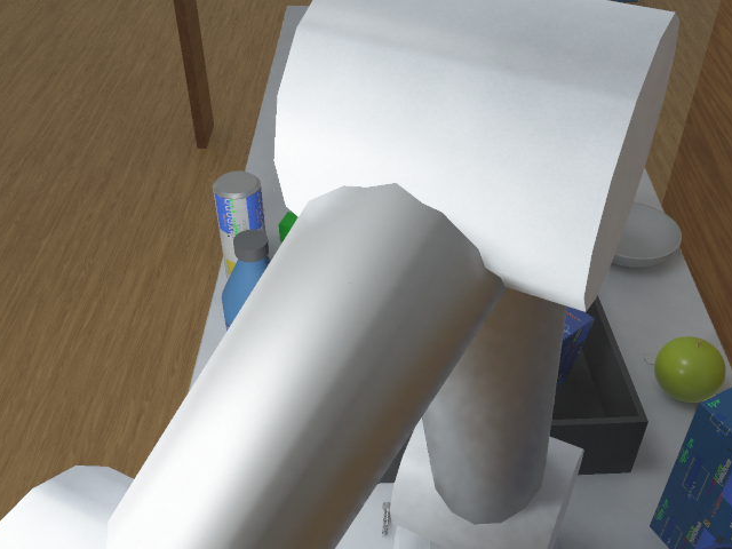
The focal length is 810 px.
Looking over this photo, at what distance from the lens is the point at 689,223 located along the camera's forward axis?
1744 millimetres

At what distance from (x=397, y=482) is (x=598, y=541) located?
0.234 meters

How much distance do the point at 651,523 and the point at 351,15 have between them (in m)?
0.596

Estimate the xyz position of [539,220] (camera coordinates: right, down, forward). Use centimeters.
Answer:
(5.4, -1.7, 25.1)

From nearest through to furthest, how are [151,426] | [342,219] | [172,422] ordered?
[342,219] → [172,422] → [151,426]

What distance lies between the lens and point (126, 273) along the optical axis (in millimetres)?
2311

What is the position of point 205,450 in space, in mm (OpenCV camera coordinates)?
(-56, 62, 283)

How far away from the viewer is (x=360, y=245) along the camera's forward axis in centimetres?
27.0

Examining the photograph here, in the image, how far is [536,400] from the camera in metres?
0.419

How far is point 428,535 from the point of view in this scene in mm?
599

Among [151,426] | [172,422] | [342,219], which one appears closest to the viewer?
[342,219]

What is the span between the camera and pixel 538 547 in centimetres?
54.8

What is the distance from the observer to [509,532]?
21.85 inches

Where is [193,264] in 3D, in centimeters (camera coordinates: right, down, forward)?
(-50.0, -2.8, 234.1)

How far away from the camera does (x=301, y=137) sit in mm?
278

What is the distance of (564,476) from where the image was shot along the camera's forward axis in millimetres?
559

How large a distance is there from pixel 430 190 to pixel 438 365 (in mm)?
64

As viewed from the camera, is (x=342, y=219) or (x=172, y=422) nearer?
(x=342, y=219)

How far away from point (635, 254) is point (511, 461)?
60.3 cm

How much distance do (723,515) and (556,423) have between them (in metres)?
0.150

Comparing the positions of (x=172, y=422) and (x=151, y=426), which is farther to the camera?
(x=151, y=426)

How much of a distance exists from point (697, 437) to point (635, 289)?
359 mm
